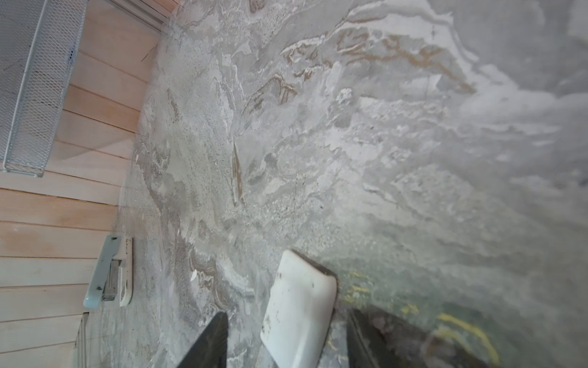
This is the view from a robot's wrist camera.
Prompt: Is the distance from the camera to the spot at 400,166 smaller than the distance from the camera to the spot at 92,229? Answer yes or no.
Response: yes

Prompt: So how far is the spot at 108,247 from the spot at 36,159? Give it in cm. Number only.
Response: 24.7

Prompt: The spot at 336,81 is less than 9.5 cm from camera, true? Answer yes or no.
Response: no

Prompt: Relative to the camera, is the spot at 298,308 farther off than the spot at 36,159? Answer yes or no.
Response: no

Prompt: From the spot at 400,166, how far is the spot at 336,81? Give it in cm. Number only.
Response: 6.0

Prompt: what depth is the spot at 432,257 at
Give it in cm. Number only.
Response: 8.4

